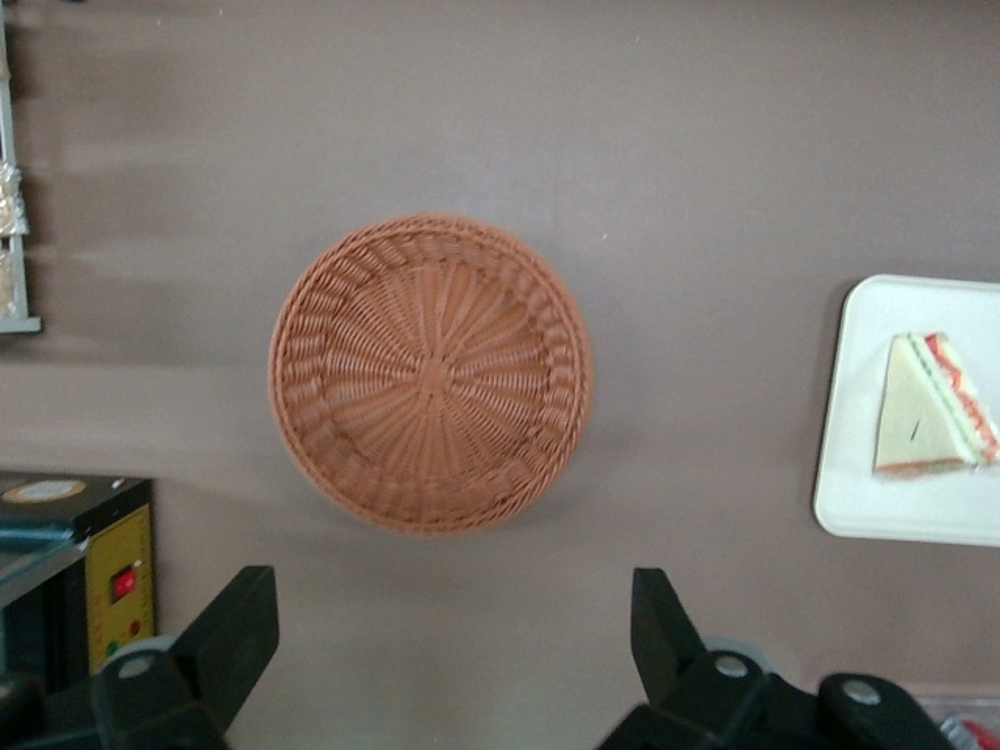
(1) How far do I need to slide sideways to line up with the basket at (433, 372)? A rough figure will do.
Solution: 5 cm to the left
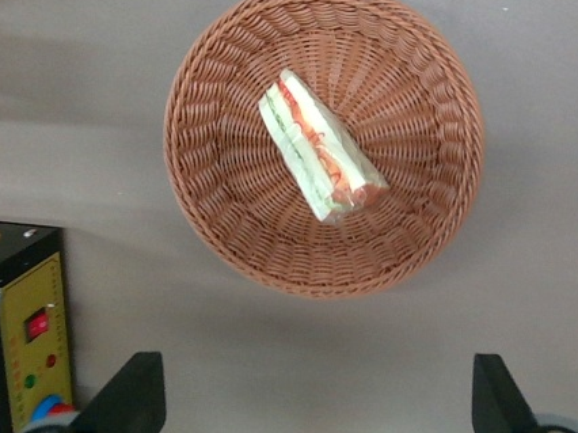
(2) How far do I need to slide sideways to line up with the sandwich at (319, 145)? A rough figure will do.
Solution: 2 cm to the left
